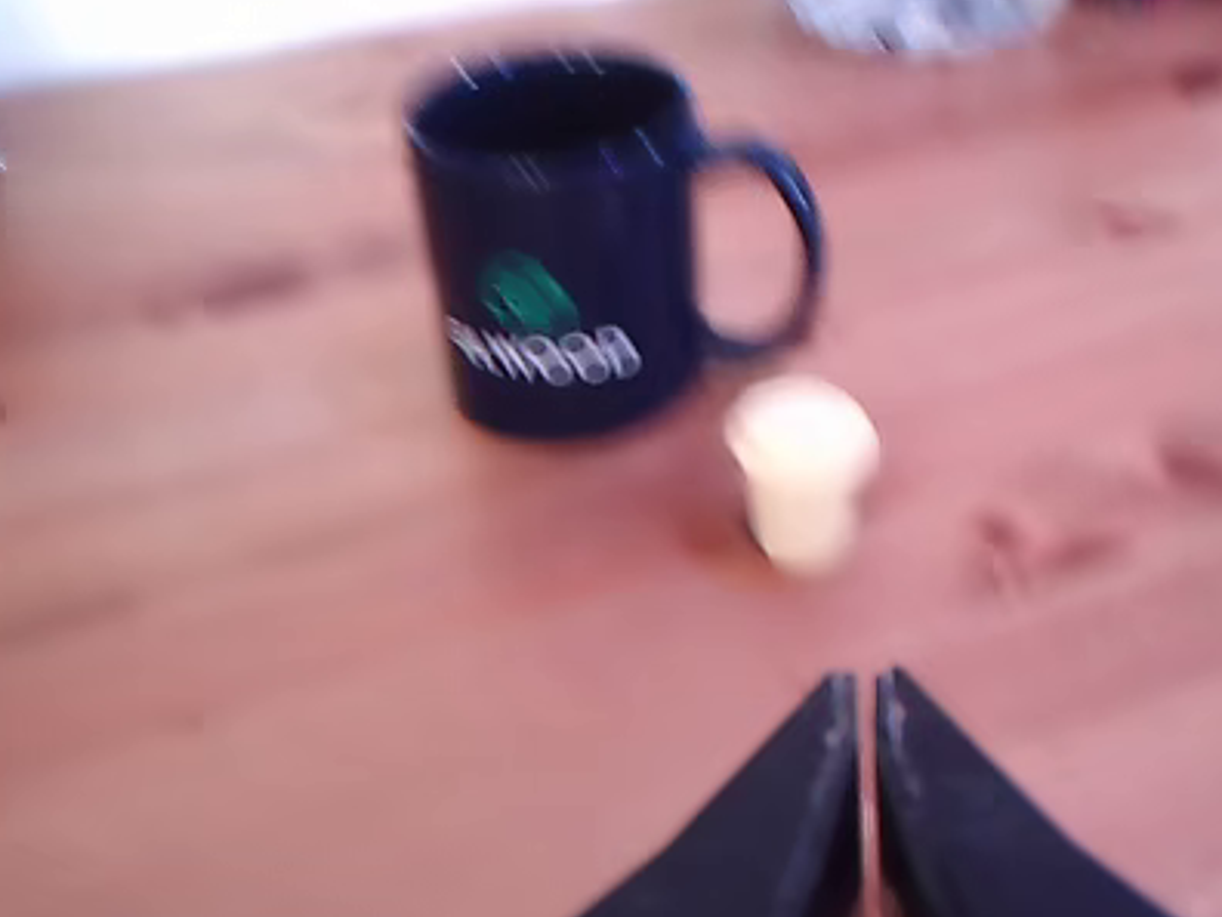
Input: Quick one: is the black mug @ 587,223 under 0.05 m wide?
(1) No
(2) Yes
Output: 1
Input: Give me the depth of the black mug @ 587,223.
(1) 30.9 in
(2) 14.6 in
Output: 2
